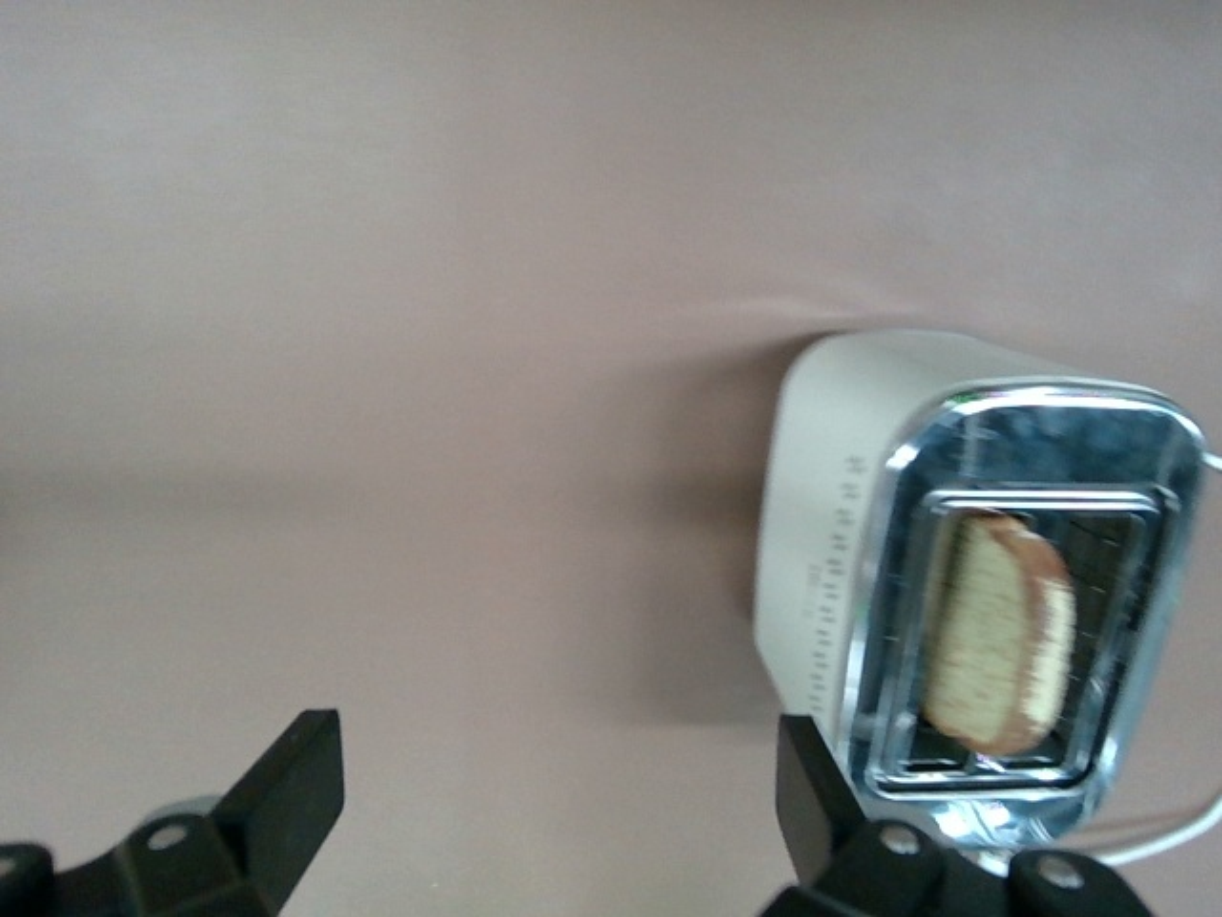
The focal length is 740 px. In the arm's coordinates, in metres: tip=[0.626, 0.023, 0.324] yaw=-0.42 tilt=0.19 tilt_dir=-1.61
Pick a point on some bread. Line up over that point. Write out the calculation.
Bread: pixel (993, 637)
Going straight down, the gripper lands at: (557, 411)
Gap right in the picture ≈ 0.186 m
Gap up in the picture ≈ -0.063 m
Picture right, in the arm's axes = (cos(yaw), sin(yaw)) = (cos(-0.42), sin(-0.42)) = (0.913, -0.408)
Picture up, in the arm's axes = (-sin(yaw), cos(yaw)) = (0.408, 0.913)
Move = gap right * picture right + gap up * picture up = 0.186 * (0.913, -0.408) + (-0.063) * (0.408, 0.913) = (0.144, -0.133) m
Target = tip + move = (0.626, 0.023) + (0.144, -0.133) = (0.770, -0.110) m
Length of the move = sqrt(0.144^2 + (-0.133)^2) = 0.196 m
Already lined up (within 0.02 m)? 0.196 >= 0.02, so no
